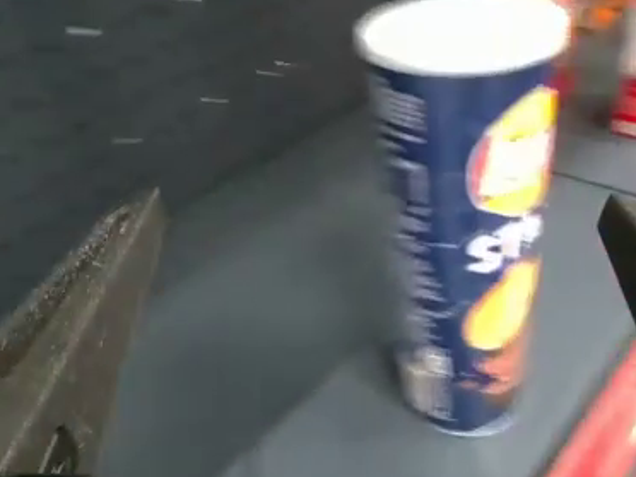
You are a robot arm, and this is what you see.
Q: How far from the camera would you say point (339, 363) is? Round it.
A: 0.34m
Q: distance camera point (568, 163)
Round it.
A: 0.48m
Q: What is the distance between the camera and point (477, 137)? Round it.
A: 0.20m
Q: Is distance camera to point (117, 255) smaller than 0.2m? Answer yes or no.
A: yes
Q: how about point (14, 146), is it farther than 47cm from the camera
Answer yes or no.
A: no
